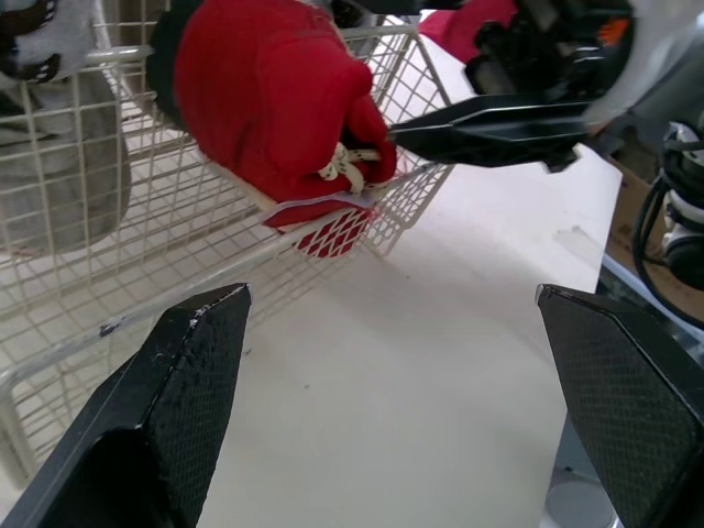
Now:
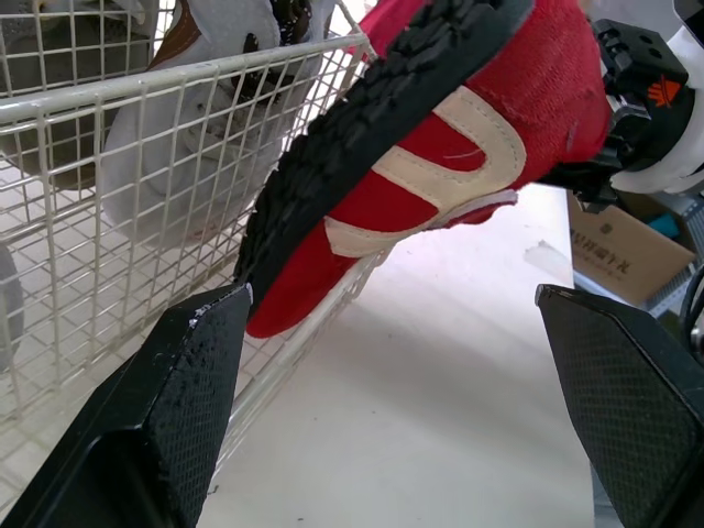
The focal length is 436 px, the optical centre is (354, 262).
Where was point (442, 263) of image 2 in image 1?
[470, 229]
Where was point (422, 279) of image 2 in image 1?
[448, 239]
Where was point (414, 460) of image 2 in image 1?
[406, 367]
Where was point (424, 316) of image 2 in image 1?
[441, 267]
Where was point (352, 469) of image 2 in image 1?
[355, 360]
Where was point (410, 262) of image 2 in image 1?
[440, 223]
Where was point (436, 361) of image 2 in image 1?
[443, 303]
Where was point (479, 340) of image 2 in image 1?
[488, 295]
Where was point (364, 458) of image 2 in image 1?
[366, 355]
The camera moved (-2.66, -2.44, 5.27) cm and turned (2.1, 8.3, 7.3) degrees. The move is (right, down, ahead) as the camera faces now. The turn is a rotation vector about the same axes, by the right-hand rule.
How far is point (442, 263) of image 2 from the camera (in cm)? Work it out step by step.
In image 1: (470, 229)
Lens distortion: small
Corrected for the turn = (470, 229) rotated by (-2.1, -8.3, -7.3) degrees = (400, 236)
Parallax in x = 400 − 442 = -42 px
Pixels from centre = 400 − 354 = 46 px
Depth = (focal length × move right − pixels from centre × move ahead) / parallax = (436 × (-2.66) − 46 × 5.27) / (-42) = (-1159.76 − 242.42) / (-42) = -1402.18 / (-42) = 33.4 cm
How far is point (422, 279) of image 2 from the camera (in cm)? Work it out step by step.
In image 1: (448, 239)
Lens distortion: small
Corrected for the turn = (448, 239) rotated by (-2.1, -8.3, -7.3) degrees = (381, 248)
Parallax in x = 381 − 422 = -41 px
Pixels from centre = 381 − 354 = 27 px
Depth = (focal length × move right − pixels from centre × move ahead) / parallax = (436 × (-2.66) − 27 × 5.27) / (-41) = (-1159.76 − 142.29) / (-41) = -1302.05 / (-41) = 31.8 cm
